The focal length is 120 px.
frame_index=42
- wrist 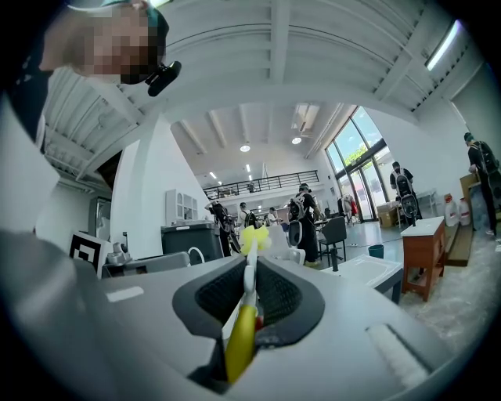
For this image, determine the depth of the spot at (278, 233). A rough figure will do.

1.4 metres

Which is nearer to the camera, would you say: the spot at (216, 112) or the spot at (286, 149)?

The spot at (216, 112)

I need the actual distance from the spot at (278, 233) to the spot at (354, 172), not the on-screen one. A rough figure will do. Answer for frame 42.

5.1 metres

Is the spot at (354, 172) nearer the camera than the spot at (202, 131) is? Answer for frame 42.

Yes

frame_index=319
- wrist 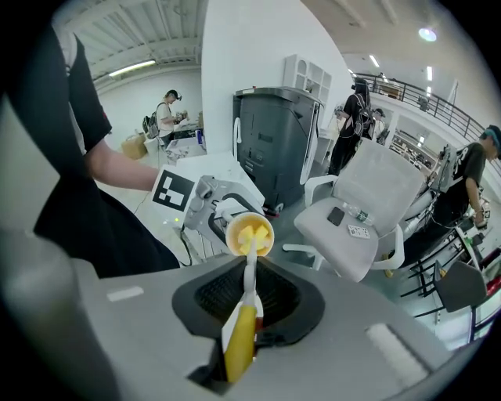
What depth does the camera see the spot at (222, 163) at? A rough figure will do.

0.9 metres

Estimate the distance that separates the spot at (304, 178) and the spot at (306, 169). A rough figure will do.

0.1 metres

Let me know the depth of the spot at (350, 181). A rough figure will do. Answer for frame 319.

0.6 metres

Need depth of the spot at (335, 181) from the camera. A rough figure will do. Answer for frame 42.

5.3 metres

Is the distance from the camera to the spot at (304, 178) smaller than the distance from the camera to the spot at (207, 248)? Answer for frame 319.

No

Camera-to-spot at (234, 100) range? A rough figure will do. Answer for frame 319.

0.8 metres

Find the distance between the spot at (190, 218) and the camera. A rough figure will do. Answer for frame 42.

2.7 metres

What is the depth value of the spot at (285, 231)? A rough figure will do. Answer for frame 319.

1.0 metres

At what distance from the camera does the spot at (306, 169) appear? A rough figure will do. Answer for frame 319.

1.0 metres

